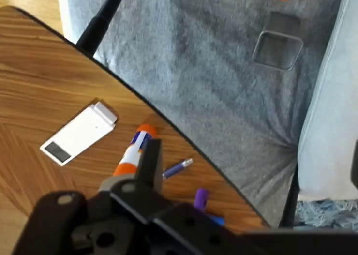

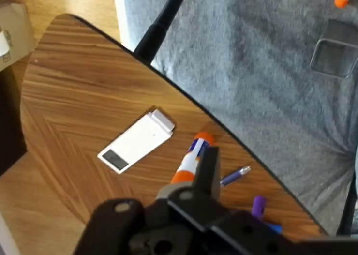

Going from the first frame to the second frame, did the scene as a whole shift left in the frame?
No
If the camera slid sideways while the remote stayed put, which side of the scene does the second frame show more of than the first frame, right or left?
Left
